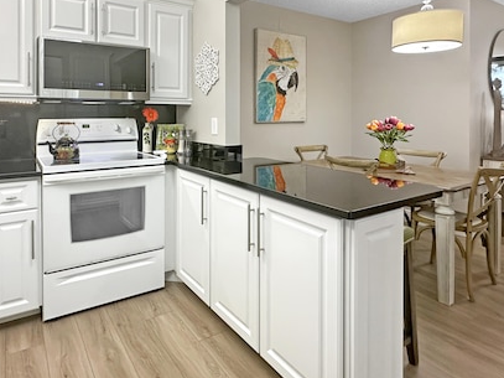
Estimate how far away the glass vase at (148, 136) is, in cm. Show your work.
Edge pixels: (148, 122), (147, 153)
True span: about 24.8 cm
Span in pixels = sqrt((148 - 147)^2 + (153 - 122)^2) = 31 px
Focal length: about 350 px
Distance from the camera = focal length * true span / span in pixels = 350 * 24.8 / 31 = 280.0 cm
